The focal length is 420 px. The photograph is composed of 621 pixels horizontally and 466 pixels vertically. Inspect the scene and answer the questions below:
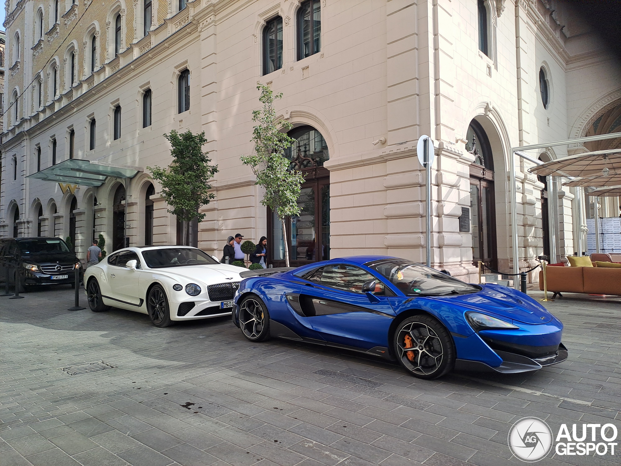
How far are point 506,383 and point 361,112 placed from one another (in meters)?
8.84

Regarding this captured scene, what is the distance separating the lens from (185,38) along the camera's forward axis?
18.4 meters

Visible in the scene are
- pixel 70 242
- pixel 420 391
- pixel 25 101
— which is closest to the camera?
pixel 420 391

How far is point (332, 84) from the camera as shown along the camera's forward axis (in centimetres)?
1241

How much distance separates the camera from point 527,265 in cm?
1522

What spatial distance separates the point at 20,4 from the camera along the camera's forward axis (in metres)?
35.8

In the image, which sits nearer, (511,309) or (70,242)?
(511,309)

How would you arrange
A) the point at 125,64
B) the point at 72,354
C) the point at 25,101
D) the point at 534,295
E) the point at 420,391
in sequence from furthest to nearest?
the point at 25,101, the point at 125,64, the point at 534,295, the point at 72,354, the point at 420,391

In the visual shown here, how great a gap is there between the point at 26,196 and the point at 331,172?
3136cm

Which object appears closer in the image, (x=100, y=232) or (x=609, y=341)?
(x=609, y=341)

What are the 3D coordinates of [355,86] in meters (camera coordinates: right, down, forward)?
(1.25, -4.12, 11.80)

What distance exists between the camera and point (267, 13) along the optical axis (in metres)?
14.6

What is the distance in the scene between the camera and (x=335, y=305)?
5.20 metres

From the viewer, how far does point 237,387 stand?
13.9 ft

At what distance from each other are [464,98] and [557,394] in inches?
391

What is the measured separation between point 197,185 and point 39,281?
5.85 metres

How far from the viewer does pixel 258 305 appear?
617cm

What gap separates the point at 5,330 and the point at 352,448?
24.6ft

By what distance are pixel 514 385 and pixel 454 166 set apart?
777 cm

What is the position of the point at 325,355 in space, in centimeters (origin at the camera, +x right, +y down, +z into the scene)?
(20, 160, 547)

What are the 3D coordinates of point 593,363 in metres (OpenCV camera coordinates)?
(3.37, 1.56, 5.00)

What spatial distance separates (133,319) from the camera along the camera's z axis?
860 centimetres

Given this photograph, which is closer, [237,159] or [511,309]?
[511,309]
